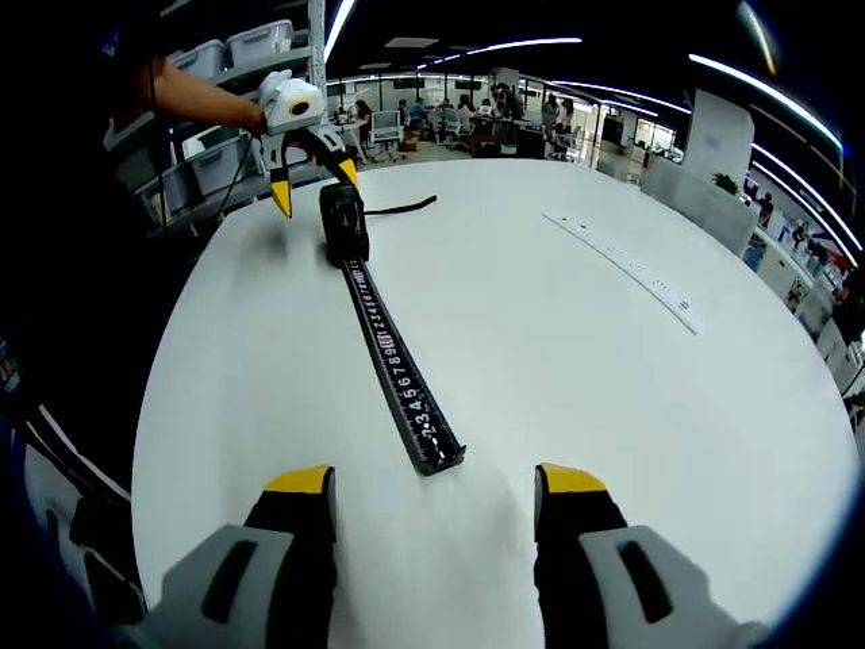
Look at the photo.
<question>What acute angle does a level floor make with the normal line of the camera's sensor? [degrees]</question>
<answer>Roughly 44 deg.</answer>
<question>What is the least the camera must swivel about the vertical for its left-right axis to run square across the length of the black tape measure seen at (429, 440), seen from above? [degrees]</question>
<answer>Roughly 20 deg.</answer>
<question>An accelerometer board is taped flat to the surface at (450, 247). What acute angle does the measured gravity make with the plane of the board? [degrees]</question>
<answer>Roughly 90 deg.</answer>
